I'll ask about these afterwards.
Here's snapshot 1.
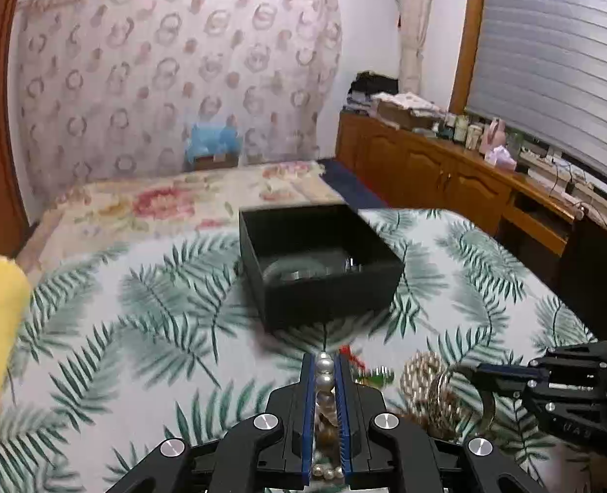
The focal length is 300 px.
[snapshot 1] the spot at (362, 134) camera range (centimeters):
205
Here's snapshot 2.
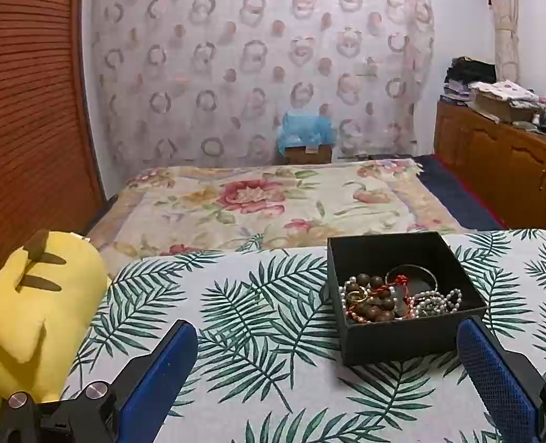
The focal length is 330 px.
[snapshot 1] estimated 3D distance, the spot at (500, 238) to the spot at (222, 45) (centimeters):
203
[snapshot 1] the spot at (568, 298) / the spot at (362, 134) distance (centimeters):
175
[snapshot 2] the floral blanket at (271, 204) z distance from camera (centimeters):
119
